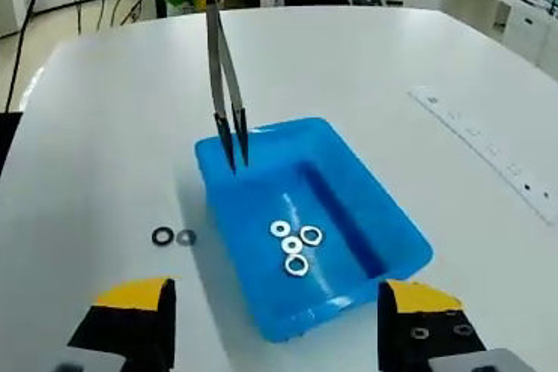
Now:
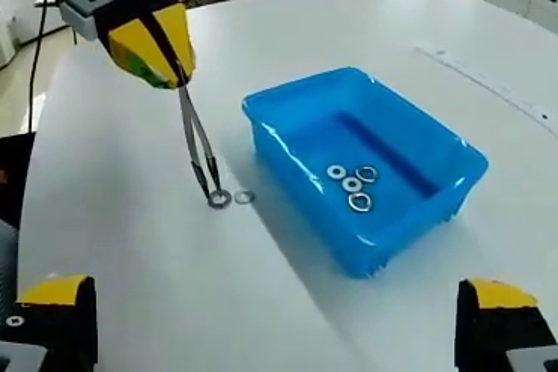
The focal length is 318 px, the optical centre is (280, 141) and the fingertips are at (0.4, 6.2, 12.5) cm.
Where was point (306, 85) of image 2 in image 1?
[267, 132]
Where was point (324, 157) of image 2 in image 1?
[271, 210]
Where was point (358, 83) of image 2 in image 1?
[323, 136]
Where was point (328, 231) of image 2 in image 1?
[250, 295]
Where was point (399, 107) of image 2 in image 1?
[357, 172]
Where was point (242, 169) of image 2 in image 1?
[191, 207]
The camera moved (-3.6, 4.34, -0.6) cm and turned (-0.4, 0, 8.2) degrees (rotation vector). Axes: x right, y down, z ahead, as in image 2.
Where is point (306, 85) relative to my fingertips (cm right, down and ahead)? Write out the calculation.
Match in image 1: (267, 132)
Lens distortion: small
Without the rotation = (267, 132) rotated by (0.4, 0, -8.2) degrees = (266, 132)
Parallax in y = 132 − 85 = 47 px
Pixels from centre = 132 − 141 = -9 px
Depth = (focal length × move down − pixels from centre × move ahead) ÷ parallax = (318 × 4.34 − (-9) × (-0.6)) ÷ 47 = (1380.12 − 5.4) ÷ 47 = 1374.72 ÷ 47 = 29.2 cm
Right of the camera = (x − centre x) × depth ÷ focal length = (306 − 280) × 29.2 ÷ 318 = 2.4 cm
Down from the camera = (y − centre y) × depth ÷ focal length = (85 − 141) × 29.2 ÷ 318 = -5.1 cm
Offset = (right, down, depth) − fingertips = (2.4, -5.1, 29.2) − (0.4, 6.2, 12.5) = (2.0, -11.3, 16.7) cm
If I closed now, would that point be between the fingertips? no
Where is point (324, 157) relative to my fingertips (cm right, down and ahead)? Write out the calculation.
Match in image 1: (271, 210)
Lens distortion: small
Without the rotation = (271, 210) rotated by (0.4, 0, -8.2) degrees = (281, 208)
Parallax in y = 208 − 157 = 51 px
Pixels from centre = 208 − 141 = 67 px
Depth = (focal length × move down − pixels from centre × move ahead) ÷ parallax = (318 × 4.34 − 67 × (-0.6)) ÷ 51 = (1380.12 − (-40.2)) ÷ 51 = 1420.32 ÷ 51 = 27.8 cm
Right of the camera = (x − centre x) × depth ÷ focal length = (324 − 280) × 27.8 ÷ 318 = 3.8 cm
Down from the camera = (y − centre y) × depth ÷ focal length = (157 − 141) × 27.8 ÷ 318 = 1.4 cm
Offset = (right, down, depth) − fingertips = (3.8, 1.4, 27.8) − (0.4, 6.2, 12.5) = (3.4, -4.8, 15.3) cm
If I closed now, would that point be between the fingertips? no
